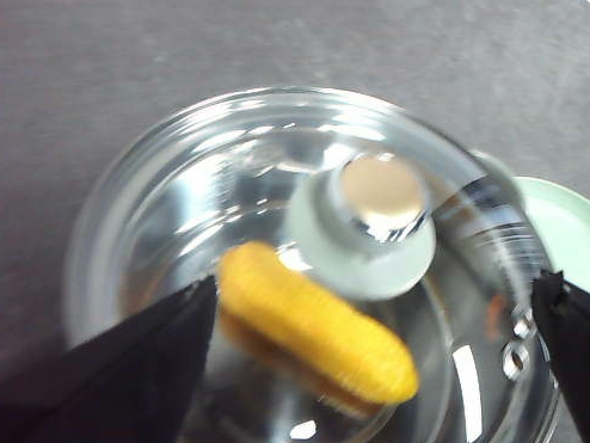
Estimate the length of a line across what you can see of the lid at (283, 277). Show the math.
Real span ≈ 23.4 cm
Edges: (67, 277), (533, 277)
Span in pixels = 533 - 67 = 466 px
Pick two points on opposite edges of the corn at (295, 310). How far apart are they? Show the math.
Real span ≈ 12.8 cm
Edges: (221, 259), (413, 393)
Span in pixels = sqrt((413 - 221)^2 + (393 - 259)^2) = 234 px
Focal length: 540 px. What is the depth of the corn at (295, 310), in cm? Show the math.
Distance = focal length * real span / span in pixels = 540 * 12.8 / 234 = 29.5 cm
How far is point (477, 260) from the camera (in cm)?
34.2
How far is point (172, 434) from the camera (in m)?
0.108
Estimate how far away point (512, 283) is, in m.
0.317
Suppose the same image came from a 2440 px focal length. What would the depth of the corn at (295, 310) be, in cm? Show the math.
Distance = focal length * real span / span in pixels = 2440 * 12.8 / 234 = 133.5 cm
